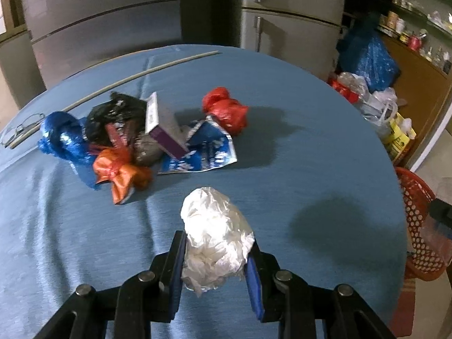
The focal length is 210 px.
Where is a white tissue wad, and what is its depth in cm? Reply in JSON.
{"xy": [220, 236], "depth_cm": 10.2}
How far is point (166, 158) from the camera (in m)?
0.244
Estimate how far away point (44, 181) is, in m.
0.231
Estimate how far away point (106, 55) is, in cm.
59.3
